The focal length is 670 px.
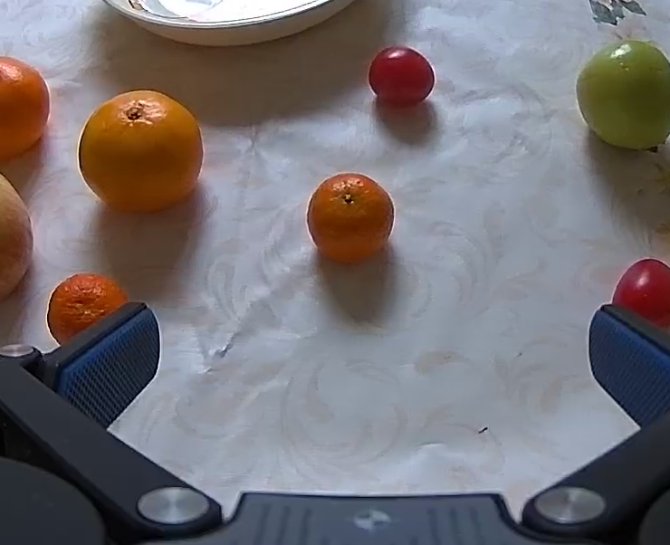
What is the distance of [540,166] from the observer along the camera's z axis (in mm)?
317

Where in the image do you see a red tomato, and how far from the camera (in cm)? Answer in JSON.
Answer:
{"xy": [646, 289], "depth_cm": 25.9}

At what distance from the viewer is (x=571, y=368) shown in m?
0.27

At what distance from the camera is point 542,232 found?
300 millimetres

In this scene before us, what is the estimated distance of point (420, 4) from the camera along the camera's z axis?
374 mm

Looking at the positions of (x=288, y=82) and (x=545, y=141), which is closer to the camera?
(x=545, y=141)

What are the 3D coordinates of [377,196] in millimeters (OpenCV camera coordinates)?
(18, -32, 280)

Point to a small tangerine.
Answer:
[82, 303]

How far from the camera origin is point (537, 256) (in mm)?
294

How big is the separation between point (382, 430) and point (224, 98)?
0.629 feet

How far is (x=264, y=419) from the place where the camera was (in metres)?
0.27

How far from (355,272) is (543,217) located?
0.09 metres

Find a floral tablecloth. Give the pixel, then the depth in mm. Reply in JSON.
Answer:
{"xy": [448, 391], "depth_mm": 267}

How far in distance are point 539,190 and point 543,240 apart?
2.8 centimetres

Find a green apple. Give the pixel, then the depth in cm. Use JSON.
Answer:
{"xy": [627, 91], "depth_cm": 28.5}

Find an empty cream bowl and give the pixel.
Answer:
[244, 22]

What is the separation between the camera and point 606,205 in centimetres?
30.4

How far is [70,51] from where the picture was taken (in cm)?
37.0

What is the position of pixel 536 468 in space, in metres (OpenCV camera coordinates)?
(0.077, 0.079, 0.249)

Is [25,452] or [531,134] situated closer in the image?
[25,452]

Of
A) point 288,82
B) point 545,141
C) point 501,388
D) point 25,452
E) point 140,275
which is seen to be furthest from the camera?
point 288,82

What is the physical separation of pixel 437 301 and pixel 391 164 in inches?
2.98
